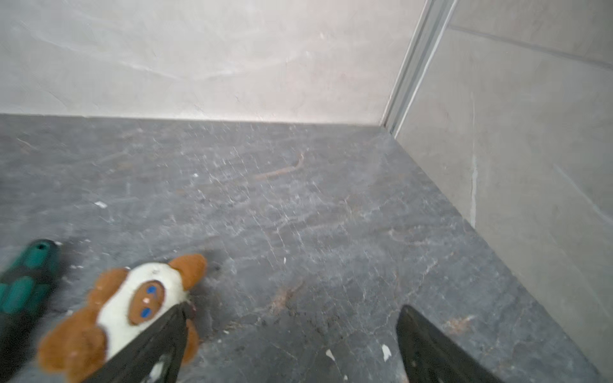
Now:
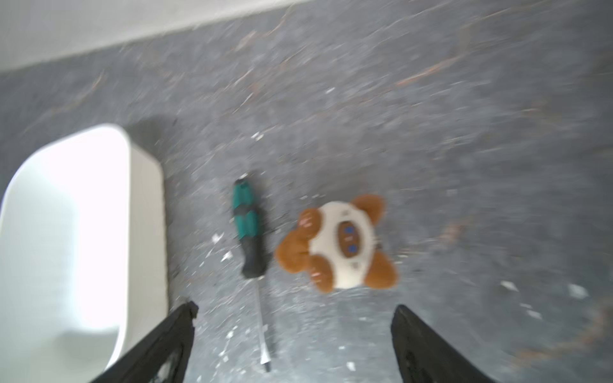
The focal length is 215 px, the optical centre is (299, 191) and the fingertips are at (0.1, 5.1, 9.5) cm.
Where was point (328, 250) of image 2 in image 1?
[113, 318]
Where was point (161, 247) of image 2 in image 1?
out of view
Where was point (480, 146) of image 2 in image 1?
[309, 224]
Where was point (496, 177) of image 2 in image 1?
[320, 248]
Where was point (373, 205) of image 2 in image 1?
[191, 265]
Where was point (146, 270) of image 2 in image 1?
out of view
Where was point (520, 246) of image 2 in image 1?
[338, 310]
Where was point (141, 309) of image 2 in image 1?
out of view
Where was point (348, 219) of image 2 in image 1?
[154, 279]
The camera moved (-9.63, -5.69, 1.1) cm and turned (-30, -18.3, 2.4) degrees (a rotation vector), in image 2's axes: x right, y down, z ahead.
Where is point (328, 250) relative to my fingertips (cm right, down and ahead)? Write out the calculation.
Same point in image 1: (113, 318)
Lens distortion: small
Corrected for the turn = (113, 318) rotated by (30, 18.3, -2.4) degrees = (227, 188)
Parallax in x = 227 - 328 = -101 px
Pixels from centre = 227 - 299 = -72 px
Depth = (focal length × move right - pixels from centre × move ahead) / parallax = (215 × (-9.63) - (-72) × 1.1) / (-101) = (-2070.45 - (-79.2)) / (-101) = -1991.25 / (-101) = 19.7 cm
Right of the camera ≈ 2.6 cm
Down from the camera ≈ 5.0 cm
Offset = (right, down, depth) - fingertips = (2.6, 5.0, 19.7) - (0.1, 5.1, 9.5) = (2.5, -0.1, 10.2) cm
Between the fingers? no
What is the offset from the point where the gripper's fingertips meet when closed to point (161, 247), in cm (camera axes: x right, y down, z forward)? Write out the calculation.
Same point in image 1: out of view, so can't triangulate
Depth by eye ≈ 24.7 cm
Right of the camera ≈ -15.9 cm
Down from the camera ≈ 6.0 cm
Offset = (right, down, depth) - fingertips = (-15.9, 6.0, 24.7) - (0.1, 5.1, 9.5) = (-16.0, 0.9, 15.2) cm
Between the fingers? no
